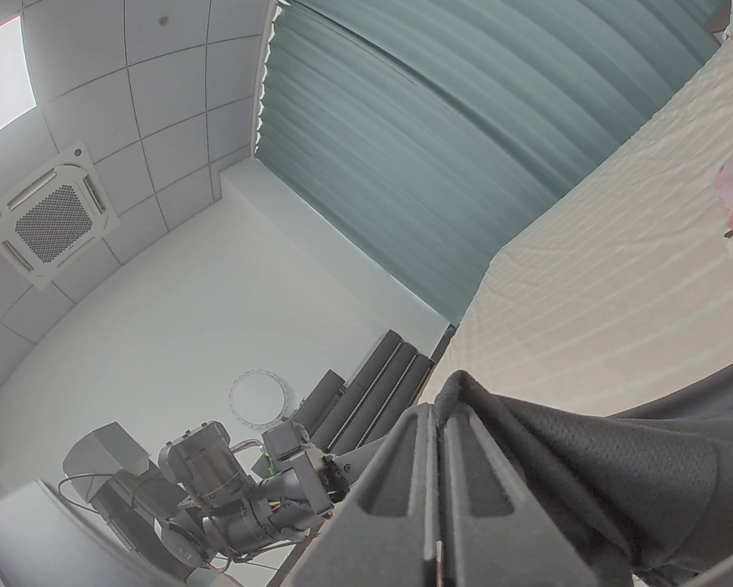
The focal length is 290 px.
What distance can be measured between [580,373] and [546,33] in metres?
1.56

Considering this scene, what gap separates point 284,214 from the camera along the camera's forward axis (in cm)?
288.0

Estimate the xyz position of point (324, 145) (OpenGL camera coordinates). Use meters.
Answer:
(-0.407, 1.264, -2.324)

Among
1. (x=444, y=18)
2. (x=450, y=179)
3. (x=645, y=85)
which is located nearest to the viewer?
(x=645, y=85)

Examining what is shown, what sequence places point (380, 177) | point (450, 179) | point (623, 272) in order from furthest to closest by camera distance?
point (380, 177)
point (450, 179)
point (623, 272)

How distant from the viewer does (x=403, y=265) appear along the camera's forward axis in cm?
275.6

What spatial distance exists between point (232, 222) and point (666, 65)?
12.292ft

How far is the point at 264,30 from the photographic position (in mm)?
1792

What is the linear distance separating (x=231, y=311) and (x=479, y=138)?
2.55 meters

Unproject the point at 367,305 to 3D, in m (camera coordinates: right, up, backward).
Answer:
(0.003, -0.110, -2.741)

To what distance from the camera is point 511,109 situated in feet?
4.13

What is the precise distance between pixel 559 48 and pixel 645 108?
54.0 cm

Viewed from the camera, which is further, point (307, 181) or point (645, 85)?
point (307, 181)

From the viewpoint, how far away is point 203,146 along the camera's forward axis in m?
2.38

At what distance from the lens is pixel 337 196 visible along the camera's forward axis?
2.65m

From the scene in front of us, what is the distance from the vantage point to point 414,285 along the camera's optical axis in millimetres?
2857

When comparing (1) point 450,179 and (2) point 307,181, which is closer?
(1) point 450,179

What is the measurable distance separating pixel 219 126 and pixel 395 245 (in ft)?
6.66

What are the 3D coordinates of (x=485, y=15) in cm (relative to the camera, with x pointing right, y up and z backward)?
(54.6, 143.5, -98.5)

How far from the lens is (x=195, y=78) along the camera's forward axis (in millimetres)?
1743

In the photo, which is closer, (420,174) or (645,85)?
(645,85)

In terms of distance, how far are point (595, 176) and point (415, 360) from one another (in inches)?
83.74

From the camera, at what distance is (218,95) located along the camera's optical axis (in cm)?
205.0
